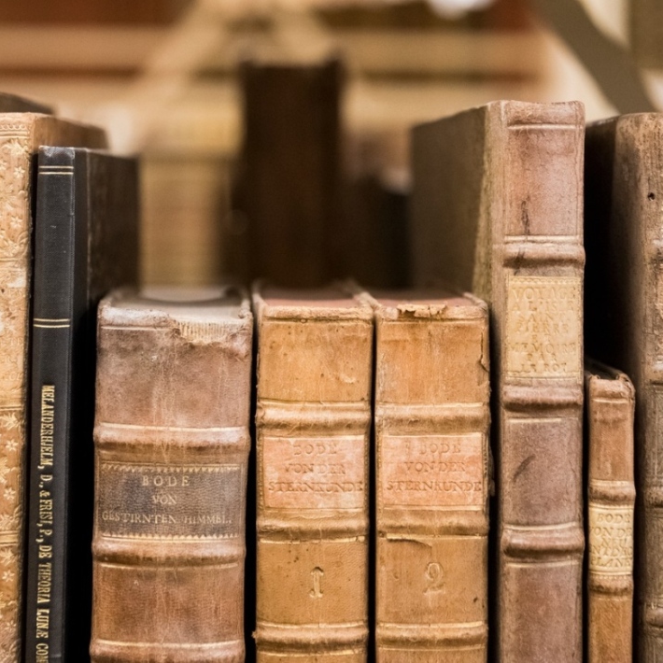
Depth reading at the dark brown leather book near <290, 175>? 0.749 m.
The dark brown leather book near <290, 175> width? 0.048 m.
